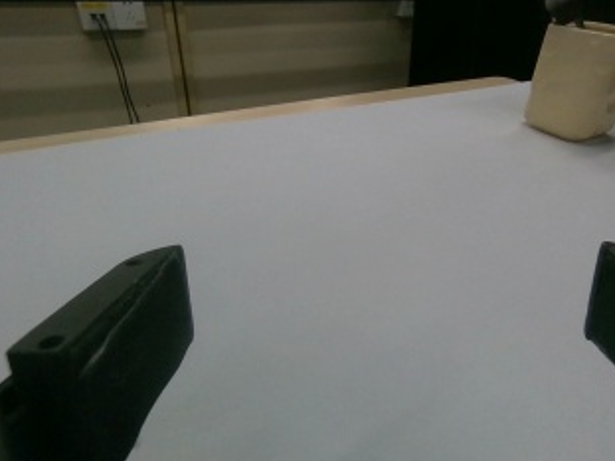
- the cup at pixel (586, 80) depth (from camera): 40.5 cm
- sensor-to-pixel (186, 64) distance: 147.9 cm
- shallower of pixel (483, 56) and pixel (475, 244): pixel (475, 244)
